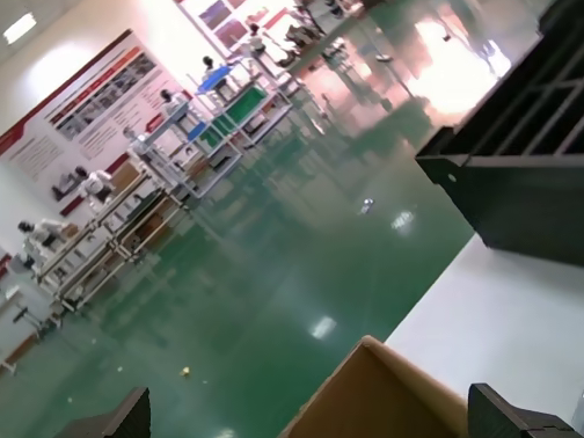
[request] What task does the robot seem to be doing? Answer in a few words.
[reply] Moving items between containers
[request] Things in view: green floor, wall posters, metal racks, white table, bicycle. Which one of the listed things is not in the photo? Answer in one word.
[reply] bicycle
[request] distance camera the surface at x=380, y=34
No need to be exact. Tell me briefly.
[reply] Close to 5.8 meters.
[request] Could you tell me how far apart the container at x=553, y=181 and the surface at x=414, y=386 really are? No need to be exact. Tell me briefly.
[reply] Best guess: 0.2 meters.
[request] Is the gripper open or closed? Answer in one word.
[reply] open
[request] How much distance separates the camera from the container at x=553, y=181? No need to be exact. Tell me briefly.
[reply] Somewhere near 0.4 meters.
